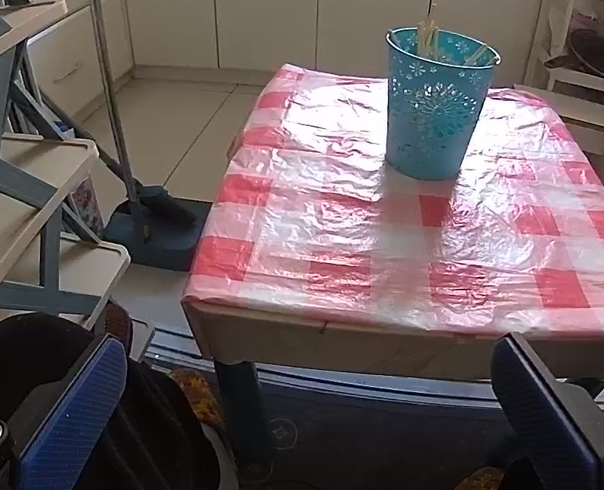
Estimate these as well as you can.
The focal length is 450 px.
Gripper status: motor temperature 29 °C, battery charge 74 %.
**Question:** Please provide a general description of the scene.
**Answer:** A covered table stands in a room with a pale tiled floor and light-coloured cabinets behind it. A turquoise container holding several thin, pale sticks rests on the table. A long-handled dustpan stands on the floor to the left, beside a stepped piece of furniture, and parts of the gripper are visible along the bottom edge.

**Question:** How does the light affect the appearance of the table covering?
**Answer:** Bright light reflects off its glossy surface, producing strong white glare.

**Question:** From the camera, how far is the spot at (219, 350)? Report lengths in mm. Roughly is fine. Answer in a sentence.
**Answer:** The range from the camera to the spot at (219, 350) is 447 mm.

**Question:** How much distance separates the camera from the spot at (545, 356)? Report lengths in mm. Roughly is fine. Answer in a sentence.
**Answer:** The spot at (545, 356) lies at roughly 391 mm from the camera.

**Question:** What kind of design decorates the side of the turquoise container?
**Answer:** Flower-like cut-outs

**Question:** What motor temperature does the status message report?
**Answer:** The reported motor temperature is 29 °C.

